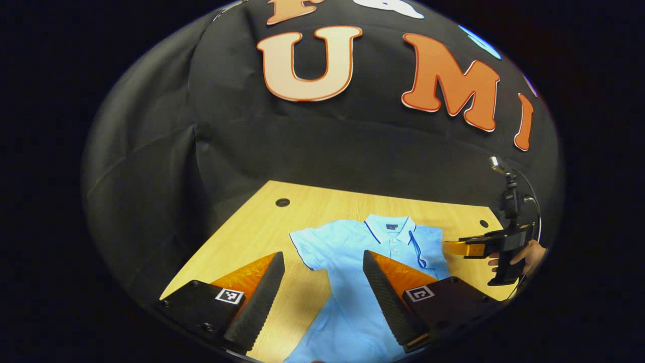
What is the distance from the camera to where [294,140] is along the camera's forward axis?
54.1 centimetres

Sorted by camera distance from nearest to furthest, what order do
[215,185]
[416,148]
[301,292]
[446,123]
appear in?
[301,292] → [446,123] → [416,148] → [215,185]

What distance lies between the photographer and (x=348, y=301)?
247mm

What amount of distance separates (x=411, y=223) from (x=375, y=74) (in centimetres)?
51.4

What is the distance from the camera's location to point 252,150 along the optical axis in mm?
578

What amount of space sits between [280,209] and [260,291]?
0.48m

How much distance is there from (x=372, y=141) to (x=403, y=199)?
293mm

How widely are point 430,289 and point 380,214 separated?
1.563 ft

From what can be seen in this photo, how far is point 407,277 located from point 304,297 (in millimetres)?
285

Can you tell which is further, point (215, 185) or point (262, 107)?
point (215, 185)

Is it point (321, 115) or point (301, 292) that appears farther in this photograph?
point (321, 115)

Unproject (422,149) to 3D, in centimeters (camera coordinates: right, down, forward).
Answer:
(31.7, -11.8, 43.6)

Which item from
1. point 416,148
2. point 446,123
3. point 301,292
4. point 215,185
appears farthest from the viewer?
point 215,185

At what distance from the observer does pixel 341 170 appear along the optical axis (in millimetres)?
582

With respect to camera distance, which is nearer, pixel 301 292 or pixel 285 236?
pixel 301 292

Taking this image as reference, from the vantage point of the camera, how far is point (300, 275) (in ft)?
1.03

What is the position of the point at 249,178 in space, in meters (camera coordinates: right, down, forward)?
(-0.319, -0.016, 0.663)

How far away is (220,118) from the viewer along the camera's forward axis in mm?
461

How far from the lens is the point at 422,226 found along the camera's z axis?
1.412 feet

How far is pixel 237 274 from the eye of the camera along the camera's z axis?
3.70 inches

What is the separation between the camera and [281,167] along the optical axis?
2.067 ft

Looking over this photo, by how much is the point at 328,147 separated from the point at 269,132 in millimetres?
223

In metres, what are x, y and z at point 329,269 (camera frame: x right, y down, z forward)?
(0.018, 0.236, 0.332)
